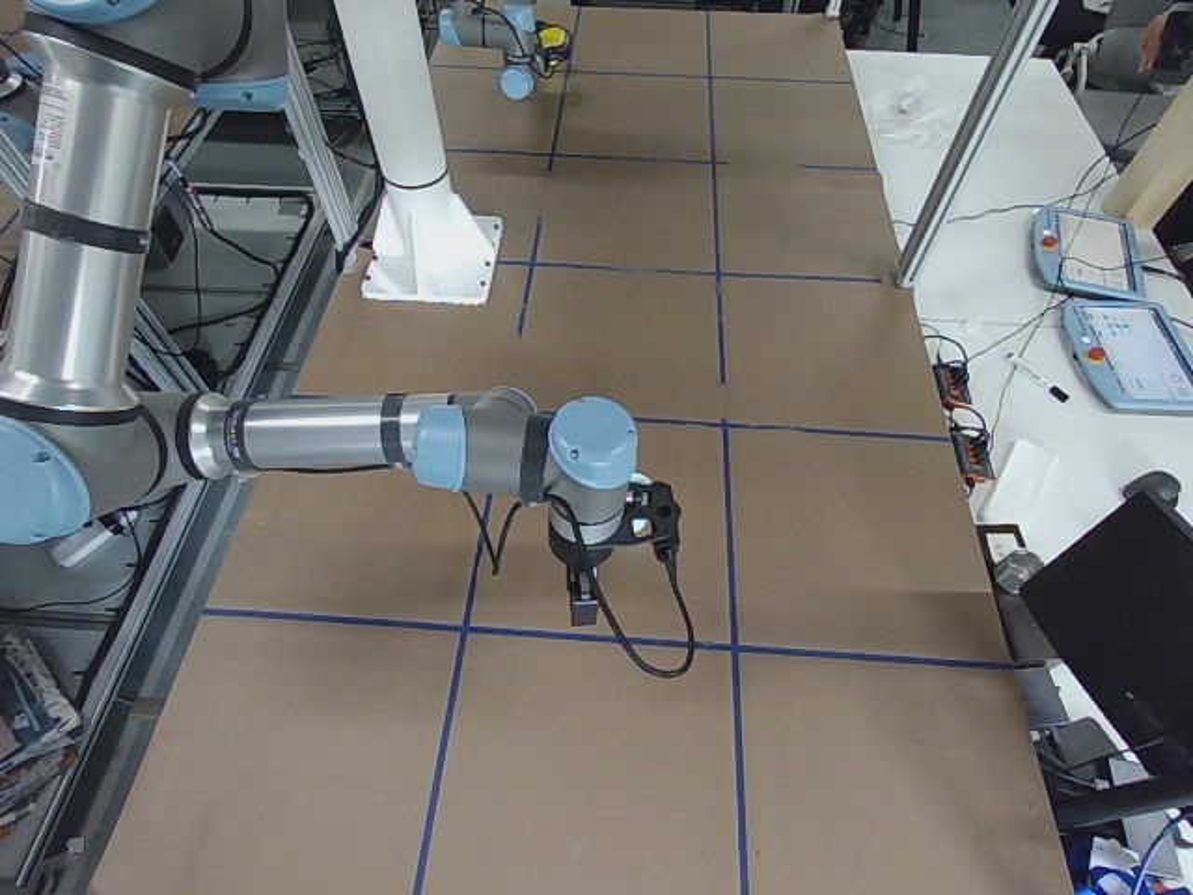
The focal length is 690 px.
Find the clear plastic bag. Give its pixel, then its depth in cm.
(910, 116), 195.2 cm
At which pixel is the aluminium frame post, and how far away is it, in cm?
(1024, 34), 101.7 cm
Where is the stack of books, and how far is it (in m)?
(40, 724), 1.525 m
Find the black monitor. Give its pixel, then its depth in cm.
(1121, 601), 82.1 cm
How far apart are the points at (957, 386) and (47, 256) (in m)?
1.424
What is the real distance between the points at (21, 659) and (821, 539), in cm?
182.7
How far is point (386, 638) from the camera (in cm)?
101.5
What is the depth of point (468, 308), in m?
1.405
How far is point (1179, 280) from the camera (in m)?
1.628
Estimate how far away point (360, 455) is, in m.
0.723
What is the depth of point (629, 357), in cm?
133.3
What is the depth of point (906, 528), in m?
1.121
